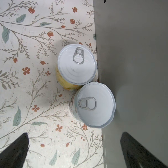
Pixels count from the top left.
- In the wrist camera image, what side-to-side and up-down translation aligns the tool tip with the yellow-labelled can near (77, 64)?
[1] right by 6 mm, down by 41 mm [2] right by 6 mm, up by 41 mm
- 2
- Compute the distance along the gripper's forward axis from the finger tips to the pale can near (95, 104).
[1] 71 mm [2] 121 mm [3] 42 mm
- 1
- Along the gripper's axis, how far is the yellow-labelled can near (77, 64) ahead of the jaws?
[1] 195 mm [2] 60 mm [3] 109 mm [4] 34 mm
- 3
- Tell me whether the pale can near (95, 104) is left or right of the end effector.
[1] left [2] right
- 2
